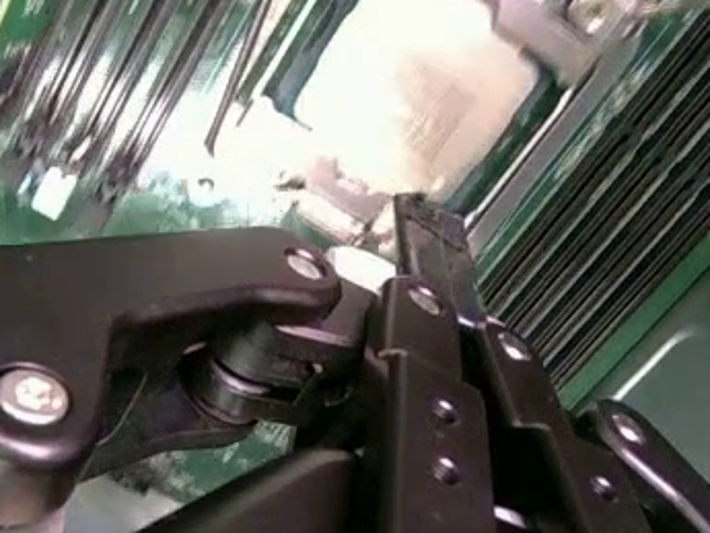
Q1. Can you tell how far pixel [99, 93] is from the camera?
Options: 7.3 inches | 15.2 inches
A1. 7.3 inches

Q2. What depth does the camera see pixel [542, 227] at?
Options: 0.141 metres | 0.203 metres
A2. 0.203 metres

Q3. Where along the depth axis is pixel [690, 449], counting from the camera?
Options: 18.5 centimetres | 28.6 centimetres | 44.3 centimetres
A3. 18.5 centimetres

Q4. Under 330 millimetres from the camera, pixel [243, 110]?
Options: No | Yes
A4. Yes

